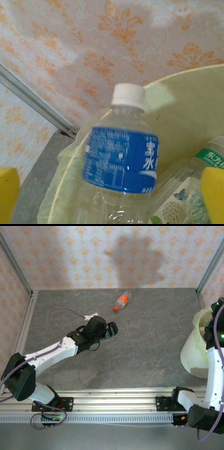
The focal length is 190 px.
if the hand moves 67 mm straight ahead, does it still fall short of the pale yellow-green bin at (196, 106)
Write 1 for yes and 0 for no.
1
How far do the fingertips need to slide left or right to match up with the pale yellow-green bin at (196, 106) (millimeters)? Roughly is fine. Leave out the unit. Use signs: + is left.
-99
